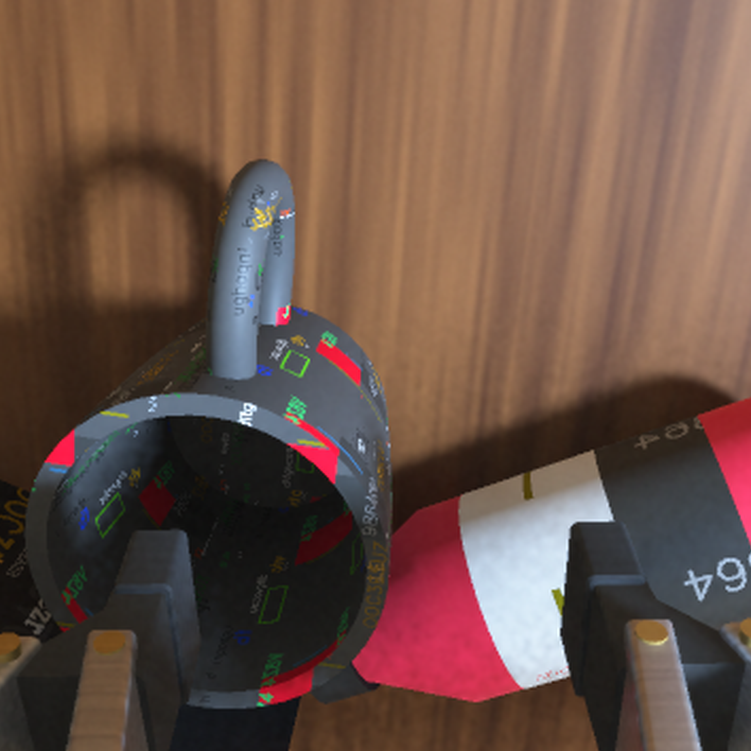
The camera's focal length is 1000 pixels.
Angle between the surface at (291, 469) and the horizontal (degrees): 0
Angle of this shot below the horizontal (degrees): 67
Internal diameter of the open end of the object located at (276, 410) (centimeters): 6.4
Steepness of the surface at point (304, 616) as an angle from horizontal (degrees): 86
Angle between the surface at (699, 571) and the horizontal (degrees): 11
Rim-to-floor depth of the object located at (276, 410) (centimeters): 6.7
